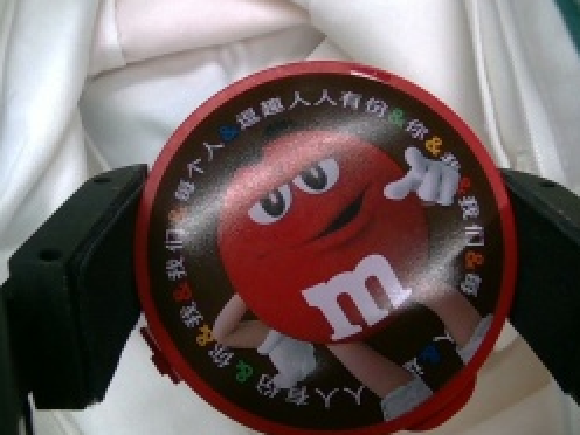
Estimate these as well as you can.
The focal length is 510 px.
Would you say the spot at pixel (99, 8) or the round red candy tin at (326, 249) is farther from the camera?
spot at pixel (99, 8)
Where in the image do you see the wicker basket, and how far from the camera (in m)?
wicker basket not found
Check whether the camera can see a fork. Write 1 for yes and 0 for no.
0
Could you check which is nearer to the camera, the spot at pixel (204, 347) or the spot at pixel (391, 8)?
spot at pixel (204, 347)
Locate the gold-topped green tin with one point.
not in frame
